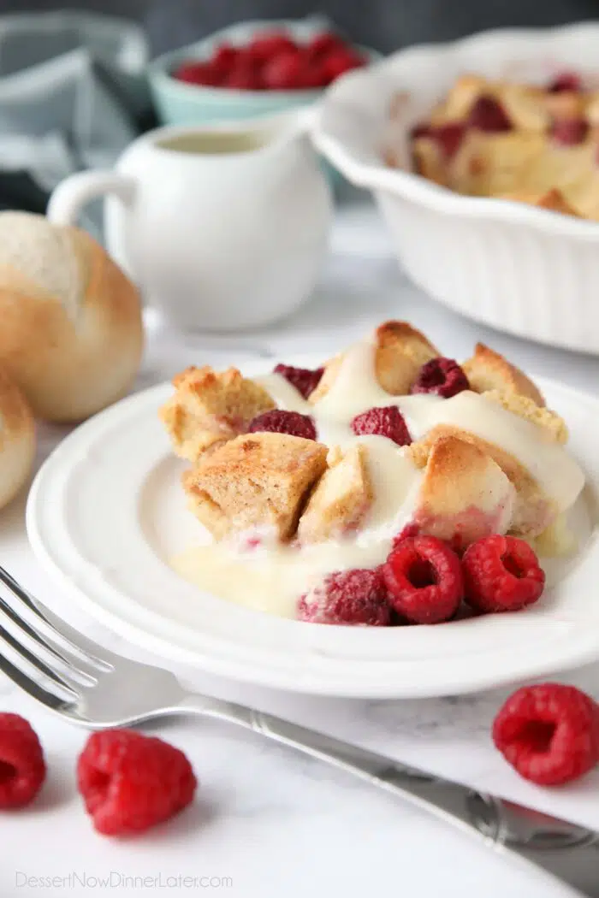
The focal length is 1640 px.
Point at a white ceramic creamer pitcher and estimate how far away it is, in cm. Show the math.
Location: (215, 219)
Endpoints: (50, 203), (325, 230)
Size in pixels = sqrt((325 - 50)^2 + (230 - 203)^2) = 276 px
Real size ≈ 10.2 cm
Depth = focal length * real size / size in pixels = 1640 * 10.2 / 276 = 60.6 cm
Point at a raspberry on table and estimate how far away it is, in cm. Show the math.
Location: (132, 782)
Endpoints: (77, 774), (195, 788)
Size in pixels = sqrt((195 - 77)^2 + (788 - 774)^2) = 119 px
Real size ≈ 2.7 cm
Depth = focal length * real size / size in pixels = 1640 * 2.7 / 119 = 37.2 cm
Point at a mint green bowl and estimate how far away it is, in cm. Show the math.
Location: (228, 99)
Endpoints: (153, 101), (373, 50)
Size in pixels = sqrt((373 - 153)^2 + (101 - 50)^2) = 226 px
Real size ≈ 10.3 cm
Depth = focal length * real size / size in pixels = 1640 * 10.3 / 226 = 74.7 cm
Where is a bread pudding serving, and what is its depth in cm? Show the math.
Location: (372, 483)
Endpoints: (185, 476), (580, 490)
Size in pixels = sqrt((580 - 185)^2 + (490 - 476)^2) = 395 px
Real size ≈ 10.6 cm
Depth = focal length * real size / size in pixels = 1640 * 10.6 / 395 = 44.0 cm
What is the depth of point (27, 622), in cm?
42.5
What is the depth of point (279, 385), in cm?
48.3
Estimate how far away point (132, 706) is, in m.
0.402
